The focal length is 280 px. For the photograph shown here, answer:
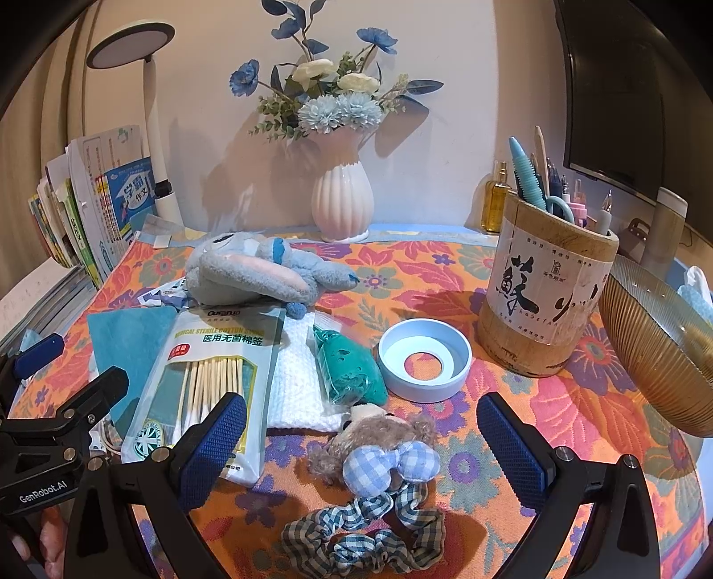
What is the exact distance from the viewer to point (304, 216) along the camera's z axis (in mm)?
483

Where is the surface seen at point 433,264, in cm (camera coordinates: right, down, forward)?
(9.0, -6.3, 32.5)

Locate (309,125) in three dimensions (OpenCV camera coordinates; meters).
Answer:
(-0.063, -0.236, 0.276)

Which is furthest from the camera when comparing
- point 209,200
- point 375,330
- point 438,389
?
point 209,200

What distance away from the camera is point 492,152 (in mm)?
379

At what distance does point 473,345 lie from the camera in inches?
8.41

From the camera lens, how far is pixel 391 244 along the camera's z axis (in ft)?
1.220

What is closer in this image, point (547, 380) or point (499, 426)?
point (499, 426)

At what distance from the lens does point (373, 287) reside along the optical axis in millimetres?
289

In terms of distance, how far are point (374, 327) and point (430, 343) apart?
0.051 metres

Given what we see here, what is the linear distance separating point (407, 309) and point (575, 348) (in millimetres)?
173

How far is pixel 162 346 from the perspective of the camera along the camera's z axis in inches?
6.76

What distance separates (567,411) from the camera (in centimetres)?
15.1

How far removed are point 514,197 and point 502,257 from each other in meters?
0.044

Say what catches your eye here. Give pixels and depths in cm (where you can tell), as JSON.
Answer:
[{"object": "grey rabbit plush", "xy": [263, 272], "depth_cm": 13.4}, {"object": "blue gingham bow", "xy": [379, 450], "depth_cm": 10.6}, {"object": "bamboo pen holder", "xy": [548, 303], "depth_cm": 14.8}, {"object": "checked scrunchie", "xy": [366, 535]}, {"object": "clear bag", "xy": [348, 370]}, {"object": "vase", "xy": [341, 201], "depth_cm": 34.7}]

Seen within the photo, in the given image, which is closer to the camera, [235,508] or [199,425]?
[199,425]

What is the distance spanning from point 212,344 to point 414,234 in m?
0.344

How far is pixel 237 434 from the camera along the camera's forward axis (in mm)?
94
